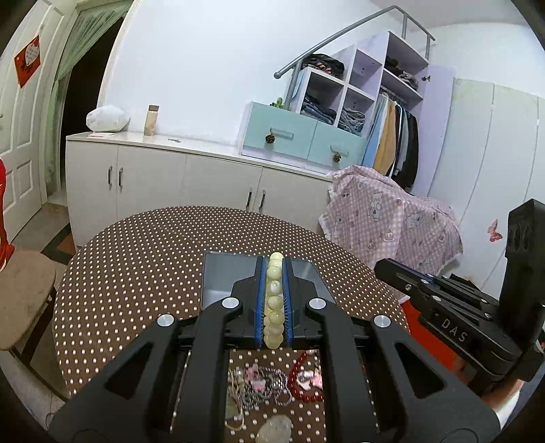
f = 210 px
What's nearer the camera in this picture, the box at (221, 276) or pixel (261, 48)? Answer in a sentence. I'd say the box at (221, 276).
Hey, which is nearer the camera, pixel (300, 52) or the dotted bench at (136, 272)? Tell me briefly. Looks like the dotted bench at (136, 272).
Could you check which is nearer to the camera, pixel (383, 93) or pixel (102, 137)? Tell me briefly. Should be pixel (102, 137).
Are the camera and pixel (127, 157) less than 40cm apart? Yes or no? No
